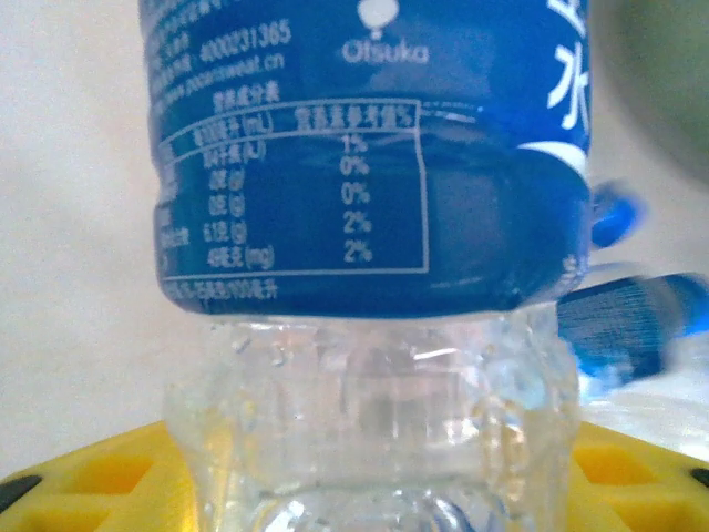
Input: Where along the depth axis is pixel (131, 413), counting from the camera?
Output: 16.4 cm
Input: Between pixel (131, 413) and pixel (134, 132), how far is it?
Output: 11.9 cm
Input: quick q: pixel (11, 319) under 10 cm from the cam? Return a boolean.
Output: false
